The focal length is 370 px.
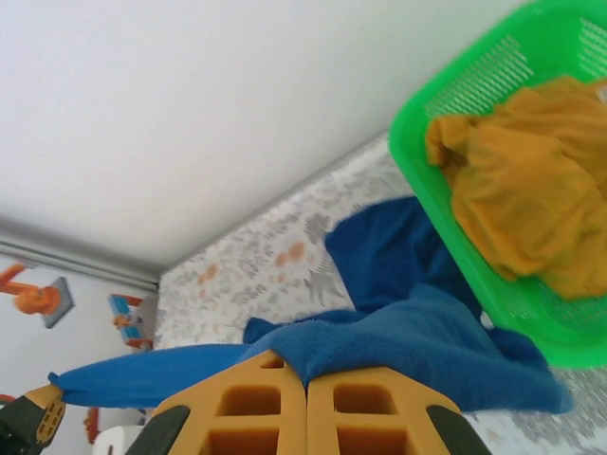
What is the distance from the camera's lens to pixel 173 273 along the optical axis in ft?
3.20

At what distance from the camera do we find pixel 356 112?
64.1 cm

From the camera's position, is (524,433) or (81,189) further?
(81,189)

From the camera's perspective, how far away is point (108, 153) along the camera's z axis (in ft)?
2.21

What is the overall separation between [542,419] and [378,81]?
0.49 metres

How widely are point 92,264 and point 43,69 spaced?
0.55 metres

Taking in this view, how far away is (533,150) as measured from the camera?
390 mm

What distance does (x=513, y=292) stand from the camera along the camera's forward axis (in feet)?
1.30

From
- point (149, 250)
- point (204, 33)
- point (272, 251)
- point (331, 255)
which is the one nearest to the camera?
point (204, 33)

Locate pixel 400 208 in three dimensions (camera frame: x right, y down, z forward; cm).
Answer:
(14.4, -2.8, 55.9)

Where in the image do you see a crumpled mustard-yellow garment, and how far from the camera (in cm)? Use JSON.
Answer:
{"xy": [522, 181], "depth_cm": 38.5}

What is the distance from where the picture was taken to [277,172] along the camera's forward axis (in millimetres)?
754

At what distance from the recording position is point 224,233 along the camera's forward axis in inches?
35.37

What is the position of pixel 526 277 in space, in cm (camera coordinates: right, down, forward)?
(25.1, 5.7, 41.9)

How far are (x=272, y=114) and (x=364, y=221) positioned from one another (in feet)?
0.77

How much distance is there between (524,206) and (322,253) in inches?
13.38

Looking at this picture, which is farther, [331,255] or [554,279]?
[331,255]

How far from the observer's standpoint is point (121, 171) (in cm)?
71.6
